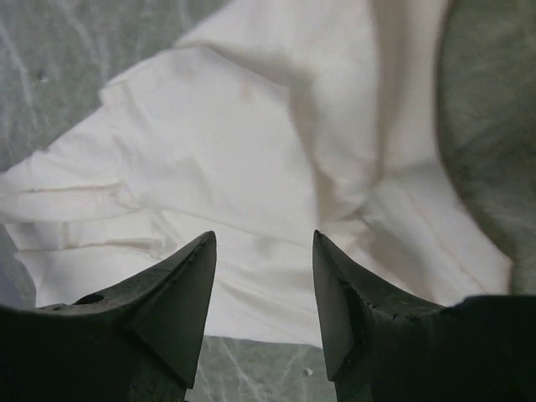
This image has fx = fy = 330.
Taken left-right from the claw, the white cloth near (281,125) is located 0.3 inches right.
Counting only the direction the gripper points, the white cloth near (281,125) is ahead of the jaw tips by 3.3 inches.
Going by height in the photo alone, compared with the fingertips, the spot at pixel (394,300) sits lower.
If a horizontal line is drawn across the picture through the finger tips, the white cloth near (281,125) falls above it.
